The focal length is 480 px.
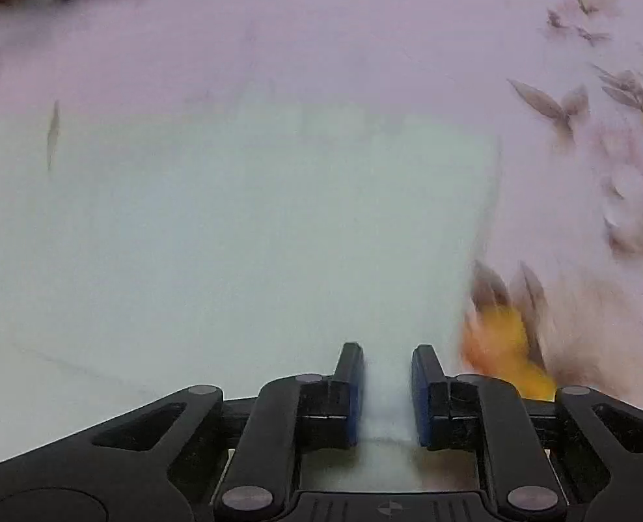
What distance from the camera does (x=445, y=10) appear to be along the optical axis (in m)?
0.315

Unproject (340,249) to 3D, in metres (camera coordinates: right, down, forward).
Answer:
(0.008, -0.005, 0.198)

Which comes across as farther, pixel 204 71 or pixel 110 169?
pixel 204 71

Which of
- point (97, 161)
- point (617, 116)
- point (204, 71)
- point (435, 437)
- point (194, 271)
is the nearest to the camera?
point (435, 437)

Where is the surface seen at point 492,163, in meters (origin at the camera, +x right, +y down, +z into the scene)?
(0.081, -0.047, 0.218)

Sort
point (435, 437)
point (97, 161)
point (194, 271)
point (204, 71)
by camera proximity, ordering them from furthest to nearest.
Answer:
point (204, 71) → point (97, 161) → point (194, 271) → point (435, 437)

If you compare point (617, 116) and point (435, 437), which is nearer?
point (435, 437)

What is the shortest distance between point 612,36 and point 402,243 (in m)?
0.245

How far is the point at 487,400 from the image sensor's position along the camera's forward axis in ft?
0.288

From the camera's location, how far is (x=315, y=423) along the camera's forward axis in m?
0.096

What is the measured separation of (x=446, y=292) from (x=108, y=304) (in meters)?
0.143

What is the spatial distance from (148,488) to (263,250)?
148mm

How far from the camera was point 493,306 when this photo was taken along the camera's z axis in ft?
0.570

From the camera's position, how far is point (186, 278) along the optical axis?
20.1cm

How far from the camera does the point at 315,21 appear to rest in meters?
0.324

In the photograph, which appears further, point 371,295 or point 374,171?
point 374,171

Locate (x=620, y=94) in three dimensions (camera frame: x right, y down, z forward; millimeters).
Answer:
(175, -99, 236)

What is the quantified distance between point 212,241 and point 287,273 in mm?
40

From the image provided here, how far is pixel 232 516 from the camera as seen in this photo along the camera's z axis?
0.191 feet

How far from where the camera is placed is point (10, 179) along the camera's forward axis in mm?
268

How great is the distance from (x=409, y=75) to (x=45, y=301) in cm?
23.3

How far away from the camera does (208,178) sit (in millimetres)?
236

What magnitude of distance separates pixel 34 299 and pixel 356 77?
0.708 feet
